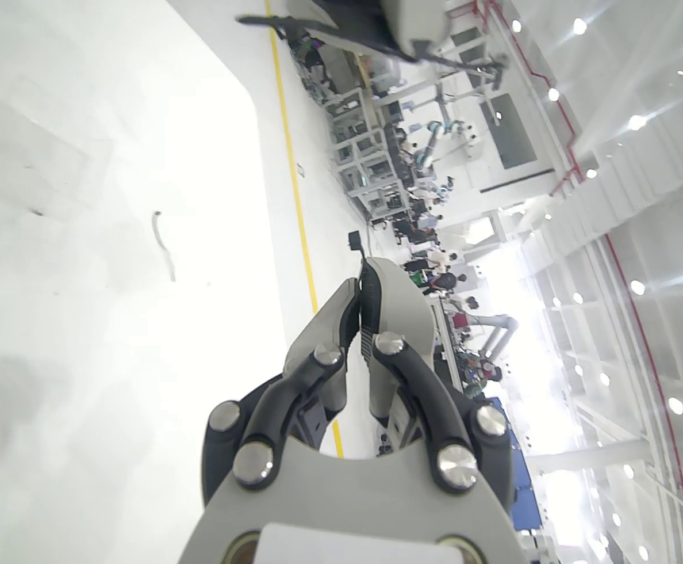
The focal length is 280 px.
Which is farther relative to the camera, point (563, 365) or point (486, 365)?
point (563, 365)

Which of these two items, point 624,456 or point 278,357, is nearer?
point 278,357

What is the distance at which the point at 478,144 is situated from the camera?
5110 millimetres

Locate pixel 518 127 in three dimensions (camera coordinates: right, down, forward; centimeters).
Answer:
(342.1, -295.7, 497.0)

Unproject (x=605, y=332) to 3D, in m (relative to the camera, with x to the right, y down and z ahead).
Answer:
(4.624, 0.883, 4.480)

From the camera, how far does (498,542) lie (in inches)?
1.85

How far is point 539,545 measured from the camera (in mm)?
2811

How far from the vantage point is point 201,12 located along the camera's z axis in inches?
70.01

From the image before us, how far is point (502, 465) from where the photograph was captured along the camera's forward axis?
0.060 m

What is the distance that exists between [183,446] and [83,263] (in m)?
0.231

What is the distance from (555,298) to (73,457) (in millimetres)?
7192

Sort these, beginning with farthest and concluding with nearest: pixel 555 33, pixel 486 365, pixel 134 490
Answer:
pixel 555 33
pixel 486 365
pixel 134 490

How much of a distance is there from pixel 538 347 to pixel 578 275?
66.44 inches

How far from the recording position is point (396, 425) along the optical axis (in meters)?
0.086

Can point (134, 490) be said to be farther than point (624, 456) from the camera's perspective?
No

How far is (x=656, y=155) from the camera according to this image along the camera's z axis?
2.635 metres

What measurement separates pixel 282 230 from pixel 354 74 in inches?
122.29

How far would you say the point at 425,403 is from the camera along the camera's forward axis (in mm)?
71

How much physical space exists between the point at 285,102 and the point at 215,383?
3.138 m

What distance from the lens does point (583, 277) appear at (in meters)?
4.742

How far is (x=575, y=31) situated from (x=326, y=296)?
513.5cm

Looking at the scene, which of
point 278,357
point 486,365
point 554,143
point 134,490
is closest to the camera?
point 134,490

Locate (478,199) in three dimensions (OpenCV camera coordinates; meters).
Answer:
(2.830, -1.666, 5.414)
